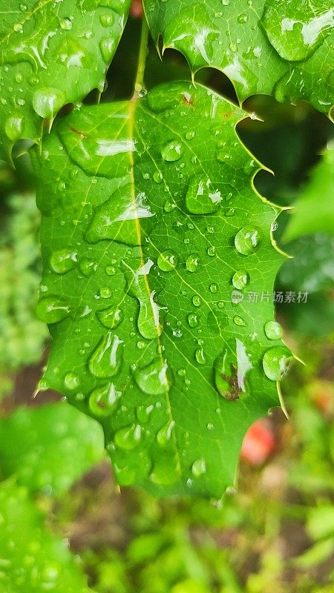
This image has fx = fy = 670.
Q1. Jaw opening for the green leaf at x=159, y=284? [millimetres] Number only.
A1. 39

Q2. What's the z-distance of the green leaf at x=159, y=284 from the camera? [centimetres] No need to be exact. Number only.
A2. 11

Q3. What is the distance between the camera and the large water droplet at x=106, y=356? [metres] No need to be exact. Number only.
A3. 0.11

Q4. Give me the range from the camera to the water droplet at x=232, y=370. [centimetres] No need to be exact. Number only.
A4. 11

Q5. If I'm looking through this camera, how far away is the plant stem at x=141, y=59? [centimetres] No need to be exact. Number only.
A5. 12

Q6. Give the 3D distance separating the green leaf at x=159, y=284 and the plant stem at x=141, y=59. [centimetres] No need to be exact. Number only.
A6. 4

